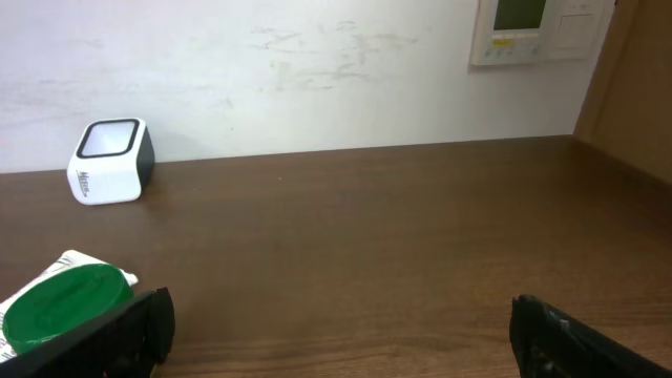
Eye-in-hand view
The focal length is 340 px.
* **the wall panel at column 522, row 29 range from camera:** 583 mm
* **the scanner at column 108, row 161 range from camera:** 473 mm
* **the spot at pixel column 363, row 84 range from camera:** 598 mm
